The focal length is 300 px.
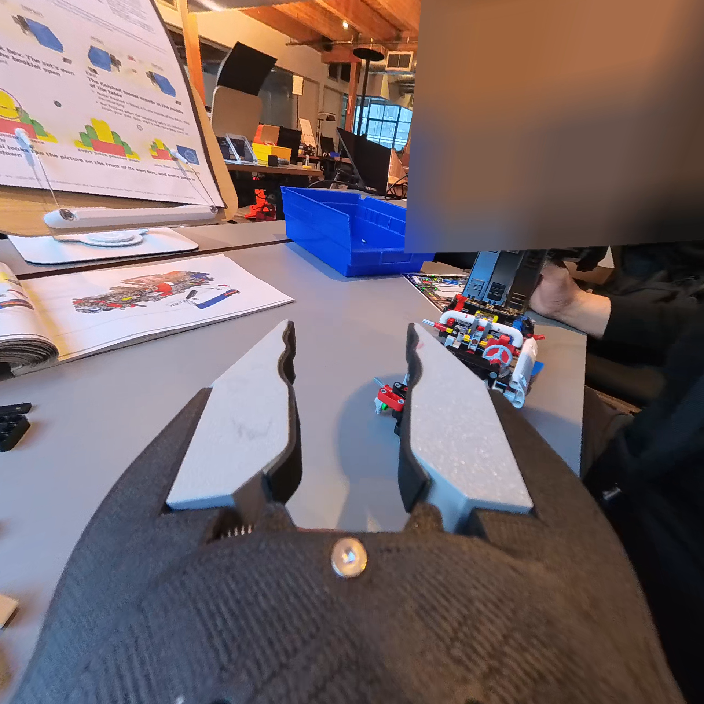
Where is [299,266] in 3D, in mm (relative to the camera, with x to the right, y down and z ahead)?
(-96, -155, 536)

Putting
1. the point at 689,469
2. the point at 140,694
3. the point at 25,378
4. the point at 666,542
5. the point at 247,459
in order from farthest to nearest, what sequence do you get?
the point at 25,378 → the point at 689,469 → the point at 666,542 → the point at 247,459 → the point at 140,694

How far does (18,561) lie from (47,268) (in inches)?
15.85

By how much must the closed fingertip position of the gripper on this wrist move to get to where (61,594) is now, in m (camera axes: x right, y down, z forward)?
(-0.048, 0.055, -0.103)

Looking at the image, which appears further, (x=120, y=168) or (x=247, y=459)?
(x=120, y=168)

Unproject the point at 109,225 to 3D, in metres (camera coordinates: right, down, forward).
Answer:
(-0.306, -0.160, 0.372)

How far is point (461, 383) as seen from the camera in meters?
0.094

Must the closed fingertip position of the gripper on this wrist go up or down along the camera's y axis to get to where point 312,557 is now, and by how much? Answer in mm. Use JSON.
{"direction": "down", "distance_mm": 50}

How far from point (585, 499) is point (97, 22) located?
68.5cm

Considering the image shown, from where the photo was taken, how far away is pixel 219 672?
39 mm

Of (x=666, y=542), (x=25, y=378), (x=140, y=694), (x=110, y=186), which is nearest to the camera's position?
(x=140, y=694)

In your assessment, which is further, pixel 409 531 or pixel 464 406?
pixel 464 406

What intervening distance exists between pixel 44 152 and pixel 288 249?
0.351 metres

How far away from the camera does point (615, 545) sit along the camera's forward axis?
0.180 feet

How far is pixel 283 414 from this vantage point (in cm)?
8.2

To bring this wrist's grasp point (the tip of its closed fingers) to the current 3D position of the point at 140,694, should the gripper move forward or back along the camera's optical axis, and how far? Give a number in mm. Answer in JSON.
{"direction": "back", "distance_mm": 115}

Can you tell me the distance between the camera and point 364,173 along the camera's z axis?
92.5 centimetres

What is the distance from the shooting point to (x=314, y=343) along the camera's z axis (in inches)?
12.97

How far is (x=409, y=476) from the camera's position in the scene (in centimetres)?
7.3

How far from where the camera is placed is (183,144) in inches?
18.17

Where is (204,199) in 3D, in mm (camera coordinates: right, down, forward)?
(-239, -246, 477)

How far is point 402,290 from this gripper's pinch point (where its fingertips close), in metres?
0.377

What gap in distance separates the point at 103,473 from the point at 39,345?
0.430 feet

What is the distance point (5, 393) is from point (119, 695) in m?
0.282

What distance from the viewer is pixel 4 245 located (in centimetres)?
41.9

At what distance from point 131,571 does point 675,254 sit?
4.296 ft

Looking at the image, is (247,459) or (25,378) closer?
(247,459)
